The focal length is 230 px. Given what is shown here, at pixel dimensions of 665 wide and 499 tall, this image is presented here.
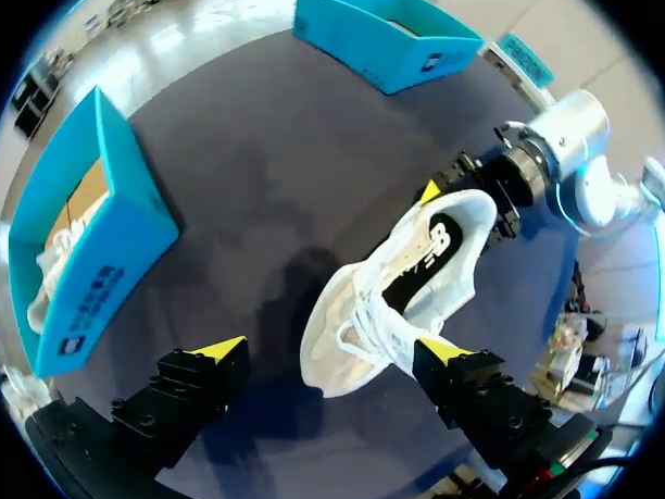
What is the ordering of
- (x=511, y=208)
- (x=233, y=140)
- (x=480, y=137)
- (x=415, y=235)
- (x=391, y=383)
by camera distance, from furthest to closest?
(x=480, y=137), (x=233, y=140), (x=391, y=383), (x=511, y=208), (x=415, y=235)

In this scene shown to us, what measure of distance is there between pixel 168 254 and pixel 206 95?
11.44 inches

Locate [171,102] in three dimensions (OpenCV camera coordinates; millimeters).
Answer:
(-306, -281, 288)

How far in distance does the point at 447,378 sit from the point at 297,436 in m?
0.28

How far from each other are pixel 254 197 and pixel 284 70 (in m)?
0.28

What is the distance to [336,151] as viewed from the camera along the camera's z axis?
1.022ft

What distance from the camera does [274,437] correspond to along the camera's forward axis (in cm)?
23.2

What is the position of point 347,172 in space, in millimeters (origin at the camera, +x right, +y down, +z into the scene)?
(20, -108, 308)

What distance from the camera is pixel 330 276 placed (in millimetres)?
282

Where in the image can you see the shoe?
(405, 276)

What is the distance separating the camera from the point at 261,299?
10.41 inches

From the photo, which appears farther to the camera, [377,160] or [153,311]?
[377,160]

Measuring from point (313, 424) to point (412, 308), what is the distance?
0.677ft

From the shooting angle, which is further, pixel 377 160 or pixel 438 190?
pixel 377 160

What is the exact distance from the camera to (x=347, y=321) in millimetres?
211

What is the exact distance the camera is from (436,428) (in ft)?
0.86

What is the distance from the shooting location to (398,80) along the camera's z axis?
1.025 feet

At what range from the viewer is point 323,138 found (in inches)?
12.30
